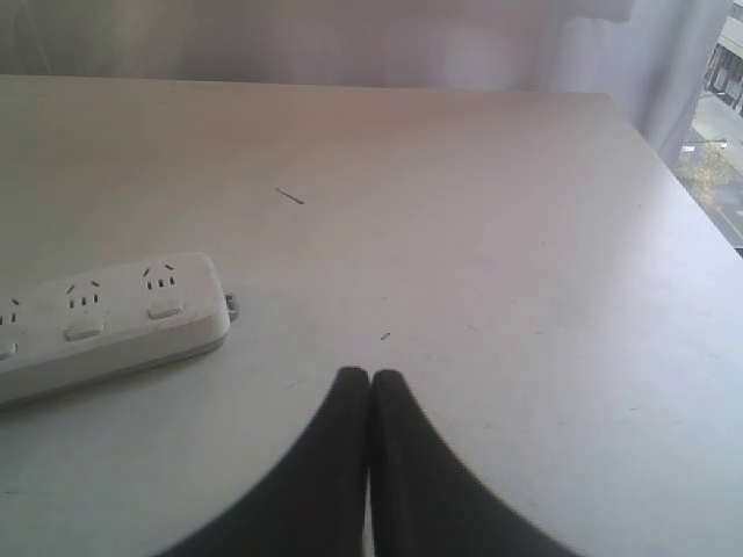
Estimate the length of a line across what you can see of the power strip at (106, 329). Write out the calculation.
Real size ≈ 6.1 cm
Edge pixels: (91, 272), (119, 374)
Apparent size = sqrt((119 - 91)^2 + (374 - 272)^2) = 106 px
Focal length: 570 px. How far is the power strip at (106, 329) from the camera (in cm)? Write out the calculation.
Depth = focal length * real size / apparent size = 570 * 6.1 / 106 = 32.8 cm
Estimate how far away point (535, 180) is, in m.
0.501
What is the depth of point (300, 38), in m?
0.699
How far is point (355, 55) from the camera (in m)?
0.706
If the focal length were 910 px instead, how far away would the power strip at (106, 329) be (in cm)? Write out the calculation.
Depth = focal length * real size / apparent size = 910 * 6.1 / 106 = 52.4 cm
